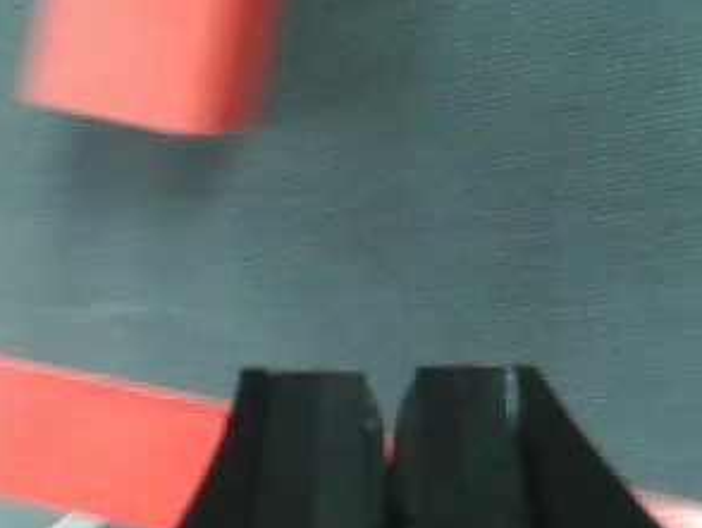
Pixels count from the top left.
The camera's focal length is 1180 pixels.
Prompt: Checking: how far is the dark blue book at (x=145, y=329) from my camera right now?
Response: dark blue book not found

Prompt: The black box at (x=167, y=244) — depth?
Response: no black box visible

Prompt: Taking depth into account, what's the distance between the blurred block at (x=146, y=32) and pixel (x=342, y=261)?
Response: 0.065 meters

